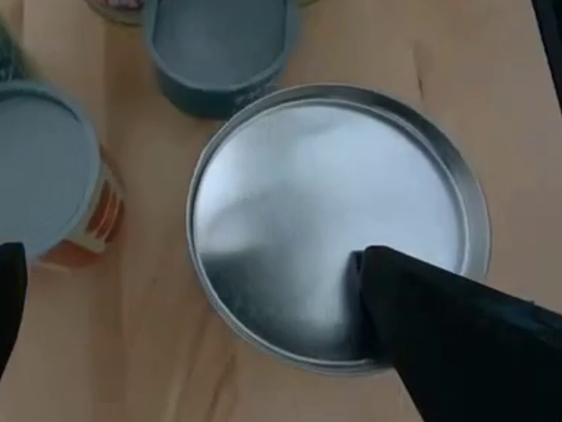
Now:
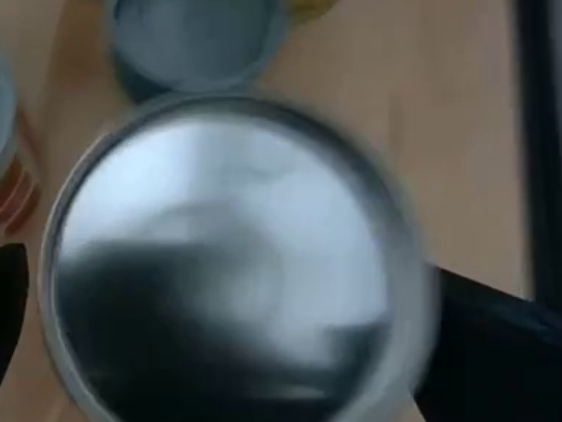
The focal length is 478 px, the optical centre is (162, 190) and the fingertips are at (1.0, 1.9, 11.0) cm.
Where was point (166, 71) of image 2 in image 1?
[205, 78]
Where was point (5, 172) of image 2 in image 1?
[100, 194]
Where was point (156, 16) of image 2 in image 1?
[186, 33]
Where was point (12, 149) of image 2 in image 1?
[103, 174]
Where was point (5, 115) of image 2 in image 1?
[92, 149]
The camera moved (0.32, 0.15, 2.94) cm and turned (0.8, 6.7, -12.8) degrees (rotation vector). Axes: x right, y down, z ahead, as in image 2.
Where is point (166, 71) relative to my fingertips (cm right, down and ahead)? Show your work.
In image 1: (205, 78)
Lens distortion: small
With the camera's turn undone = (205, 78) rotated by (-0.8, -6.7, 12.8) degrees = (172, 92)
Parallax in y = 92 − 71 = 21 px
Pixels from centre = 92 − 190 = -98 px
Depth = (focal length × move down − pixels from centre × move ahead) / parallax = (478 × 0.15 − (-98) × 2.94) / 21 = (71.7 − (-288.12)) / 21 = 359.82 / 21 = 17.1 cm
Right of the camera = (x − centre x) × depth / focal length = (166 − 162) × 17.1 / 478 = 0.1 cm
Down from the camera = (y − centre y) × depth / focal length = (71 − 190) × 17.1 / 478 = -4.3 cm
From the fingertips = (right, down, depth) − fingertips = (0.1, -4.3, 17.1) − (1.0, 1.9, 11.0) = (-0.9, -6.2, 6.1) cm
Between the fingers? no
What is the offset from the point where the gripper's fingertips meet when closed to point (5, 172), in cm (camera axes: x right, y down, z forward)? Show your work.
In image 1: (100, 194)
Lens distortion: small
With the camera's turn undone = (100, 194) rotated by (-0.8, -6.7, 12.8) degrees = (42, 180)
Parallax in x = 42 − 5 = 37 px
Pixels from centre = 42 − 162 = -120 px
Depth = (focal length × move right − pixels from centre × move ahead) / parallax = (478 × 0.32 − (-120) × 2.94) / 37 = (152.96 − (-352.8)) / 37 = 505.76 / 37 = 13.7 cm
Right of the camera = (x − centre x) × depth / focal length = (5 − 162) × 13.7 / 478 = -4.5 cm
Down from the camera = (y − centre y) × depth / focal length = (172 − 190) × 13.7 / 478 = -0.5 cm
From the fingertips = (right, down, depth) − fingertips = (-4.5, -0.5, 13.7) − (1.0, 1.9, 11.0) = (-5.5, -2.4, 2.7) cm
Between the fingers? no
